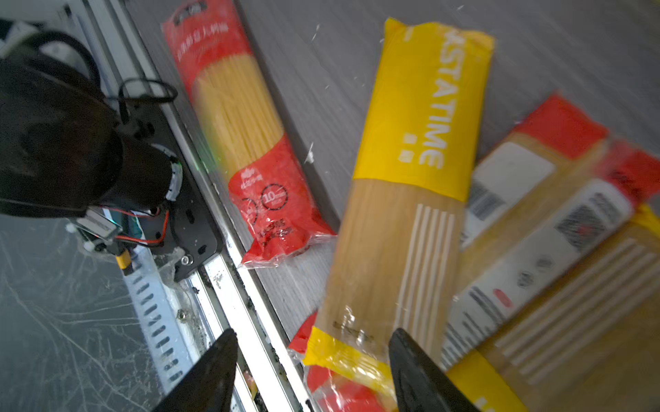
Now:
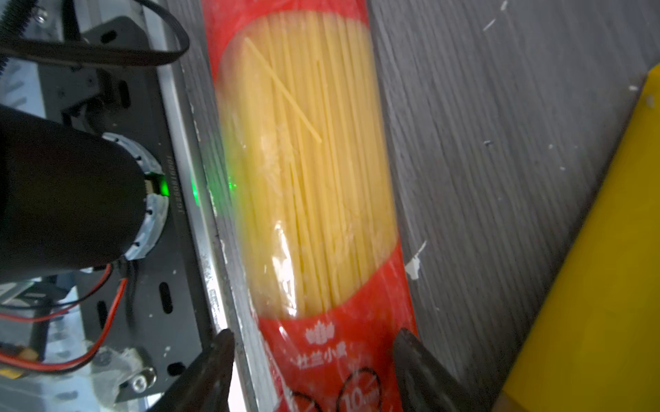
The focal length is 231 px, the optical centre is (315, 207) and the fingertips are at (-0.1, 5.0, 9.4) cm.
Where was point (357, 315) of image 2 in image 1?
[265, 163]
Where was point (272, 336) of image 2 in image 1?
[230, 183]
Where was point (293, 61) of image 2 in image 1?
[220, 79]
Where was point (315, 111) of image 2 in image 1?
[234, 93]
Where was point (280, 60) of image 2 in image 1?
[215, 82]
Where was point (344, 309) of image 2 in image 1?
[258, 162]
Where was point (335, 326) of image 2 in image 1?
[254, 169]
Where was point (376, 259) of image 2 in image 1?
[272, 142]
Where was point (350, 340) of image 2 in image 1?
[263, 173]
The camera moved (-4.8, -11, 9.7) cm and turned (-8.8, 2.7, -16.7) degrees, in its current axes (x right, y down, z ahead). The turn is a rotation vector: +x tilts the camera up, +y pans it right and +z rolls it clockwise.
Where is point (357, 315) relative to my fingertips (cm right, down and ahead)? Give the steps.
Same point in image 1: (265, 163)
Lens distortion: small
Corrected for the turn = (265, 163) rotated by (8.8, -2.7, 16.7) degrees = (272, 109)
Parallax in y = 109 − 315 = -206 px
Pixels from centre = 109 − 207 = -98 px
Depth = (focal length × move down − pixels from centre × move ahead) / parallax = (231 × (-11) − (-98) × 9.7) / (-206) = (-2541 − (-950.6)) / (-206) = -1590.4 / (-206) = 7.7 cm
Right of the camera ≈ 1.4 cm
Down from the camera ≈ 3.4 cm
Offset = (right, down, depth) − fingertips = (1.4, 3.4, 7.7) − (-0.1, 5.0, 9.4) = (1.5, -1.6, -1.7) cm
Between the fingers? no
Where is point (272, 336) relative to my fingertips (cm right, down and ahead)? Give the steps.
Same point in image 1: (230, 183)
Lens distortion: small
Corrected for the turn = (230, 183) rotated by (8.8, -2.7, 16.7) degrees = (231, 119)
Parallax in y = 119 − 336 = -217 px
Pixels from centre = 119 − 207 = -88 px
Depth = (focal length × move down − pixels from centre × move ahead) / parallax = (231 × (-11) − (-88) × 9.7) / (-217) = (-2541 − (-853.6)) / (-217) = -1687.4 / (-217) = 7.8 cm
Right of the camera ≈ -1.4 cm
Down from the camera ≈ 4.1 cm
Offset = (right, down, depth) − fingertips = (-1.4, 4.1, 7.8) − (-0.1, 5.0, 9.4) = (-1.3, -0.9, -1.6) cm
Between the fingers? maybe
